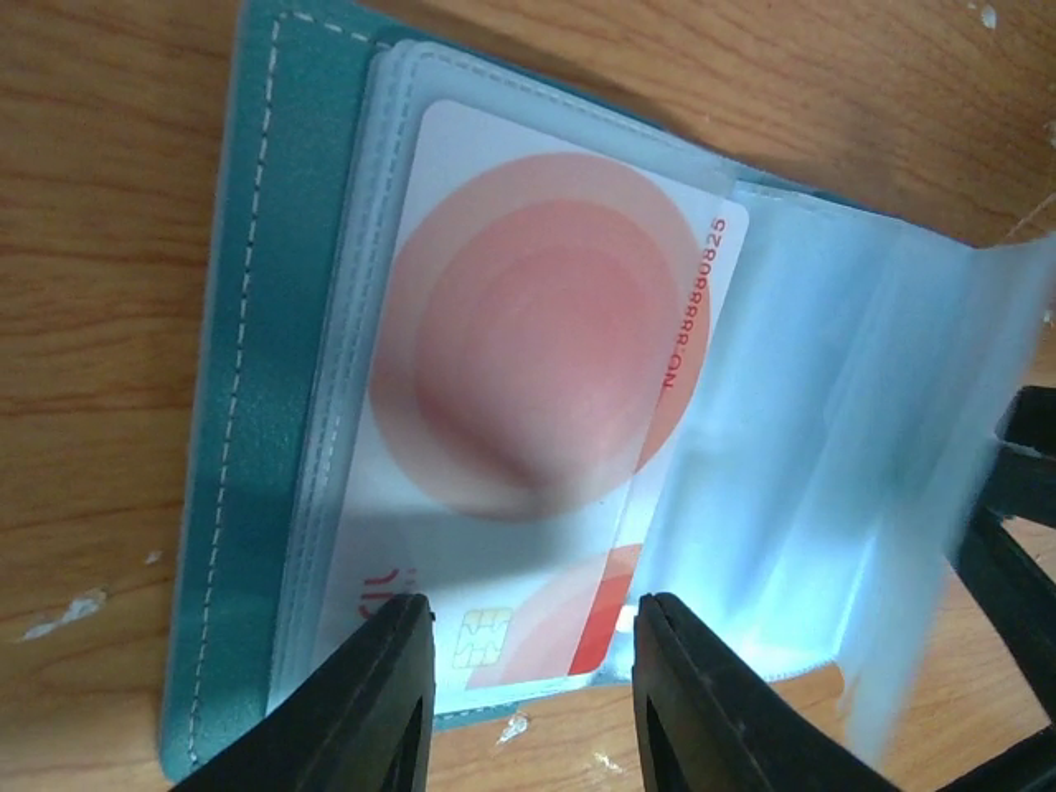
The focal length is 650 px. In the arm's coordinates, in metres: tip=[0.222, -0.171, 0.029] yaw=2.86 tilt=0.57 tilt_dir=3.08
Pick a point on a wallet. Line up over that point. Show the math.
Wallet: pixel (548, 363)
Going straight down, the gripper lands at: (500, 602)
Error right in the image ≈ 0.006 m
Error up in the image ≈ 0.039 m
Image right, in the arm's axes = (cos(yaw), sin(yaw)) = (cos(2.86), sin(2.86)) = (-0.961, 0.278)
Image up, in the arm's axes = (-sin(yaw), cos(yaw)) = (-0.278, -0.961)
Move = error right · image right + error up · image up = 0.006 · (-0.961, 0.278) + 0.039 · (-0.278, -0.961) = (-0.017, -0.036) m
New position = tip + move = (0.222, -0.171) + (-0.017, -0.036) = (0.205, -0.207) m
Distance to move = √((-0.017)² + (-0.036)²) = 0.040 m
Already lined up (within 0.02 m)? 0.040 ≥ 0.02, so no
